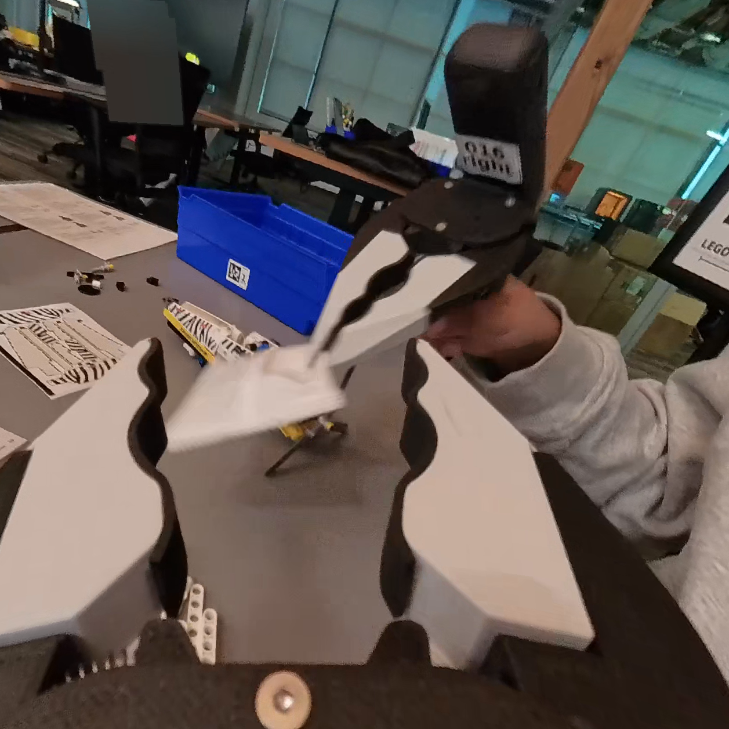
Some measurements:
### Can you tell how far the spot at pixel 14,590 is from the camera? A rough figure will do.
2 inches.

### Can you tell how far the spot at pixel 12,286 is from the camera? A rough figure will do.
18 inches.

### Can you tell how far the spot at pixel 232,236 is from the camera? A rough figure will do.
25 inches.

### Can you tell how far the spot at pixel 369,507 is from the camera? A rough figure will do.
15 inches.

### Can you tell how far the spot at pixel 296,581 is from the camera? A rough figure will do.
11 inches.

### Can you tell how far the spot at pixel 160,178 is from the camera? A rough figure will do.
96 inches.

